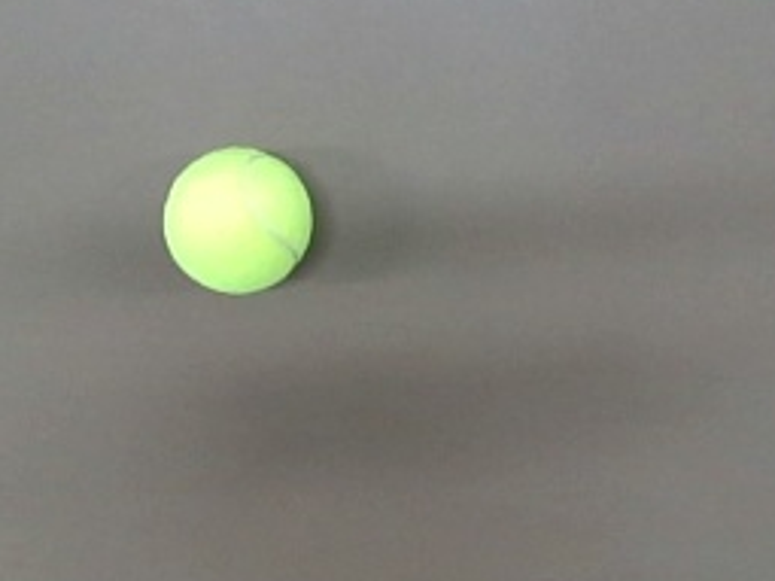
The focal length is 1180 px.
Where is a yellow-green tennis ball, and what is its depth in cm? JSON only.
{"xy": [238, 202], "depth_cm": 50.5}
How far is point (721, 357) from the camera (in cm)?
55.5
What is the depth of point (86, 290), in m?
0.561
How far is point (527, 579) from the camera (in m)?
0.582
